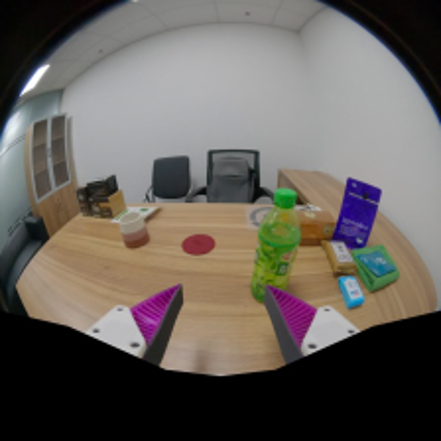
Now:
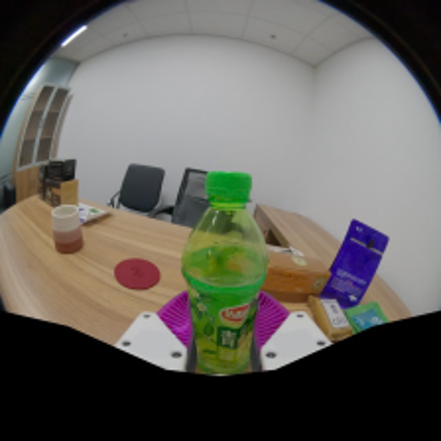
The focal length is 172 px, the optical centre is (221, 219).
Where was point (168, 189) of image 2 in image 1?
[195, 173]
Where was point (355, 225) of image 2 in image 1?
[351, 182]
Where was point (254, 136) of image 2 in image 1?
[262, 107]
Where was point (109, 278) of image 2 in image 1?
[179, 253]
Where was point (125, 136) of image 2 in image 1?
[141, 136]
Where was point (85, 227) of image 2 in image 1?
[144, 224]
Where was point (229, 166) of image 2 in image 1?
[246, 139]
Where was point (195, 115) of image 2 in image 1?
[202, 100]
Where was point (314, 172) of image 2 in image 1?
[324, 130]
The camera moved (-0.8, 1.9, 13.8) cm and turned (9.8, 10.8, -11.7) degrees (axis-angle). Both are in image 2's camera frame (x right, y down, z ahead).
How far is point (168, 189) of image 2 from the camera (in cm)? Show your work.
In image 1: (195, 173)
Lens distortion: small
Corrected for the turn = (195, 173) rotated by (-9.8, -10.8, 11.7) degrees = (169, 194)
Disparity in y = 194 − 189 = 5 px, too small to triangulate
Estimated depth ≈ 155.6 cm
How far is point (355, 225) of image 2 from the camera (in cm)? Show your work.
In image 1: (351, 182)
Lens distortion: too large to triangulate
Estimated depth ≈ 28.9 cm
